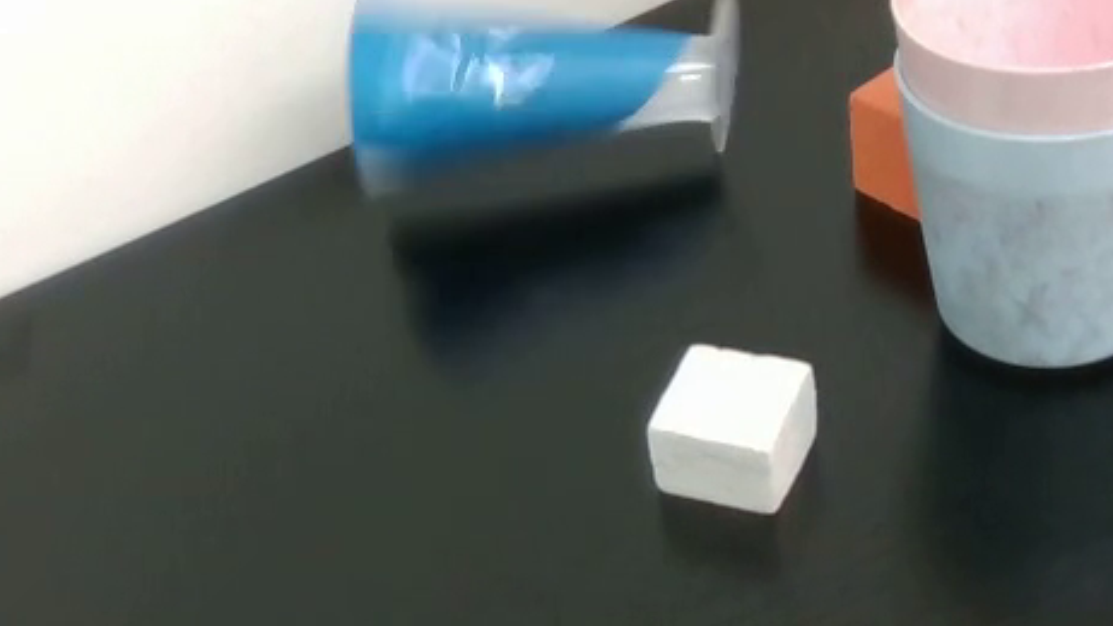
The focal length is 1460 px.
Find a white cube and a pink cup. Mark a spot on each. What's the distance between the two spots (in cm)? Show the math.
White cube: at (733, 422), depth ≈ 40.2 cm
Pink cup: at (1027, 10), depth ≈ 38.8 cm
Gap across the image ≈ 13.0 cm
Depth gap = 40.2 − 38.8 = 1.4 cm
Total distance = √(gap across the image² + depth gap²) = √(13.0² + 1.4²) = 13.1 cm
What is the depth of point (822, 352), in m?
0.45
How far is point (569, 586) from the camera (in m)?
0.41
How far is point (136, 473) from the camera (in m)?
0.50
